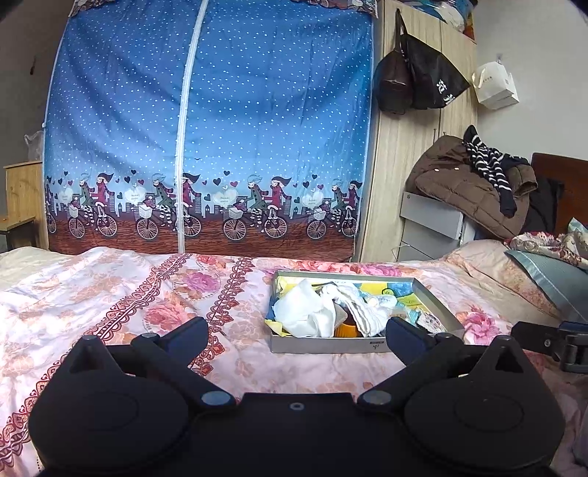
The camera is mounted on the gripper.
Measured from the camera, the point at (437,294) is 63.6cm away.
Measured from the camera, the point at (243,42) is 88.1cm away.
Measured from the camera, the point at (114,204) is 97.3cm away.
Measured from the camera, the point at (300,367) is 38.5cm away.
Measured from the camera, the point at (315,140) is 112.7cm away.
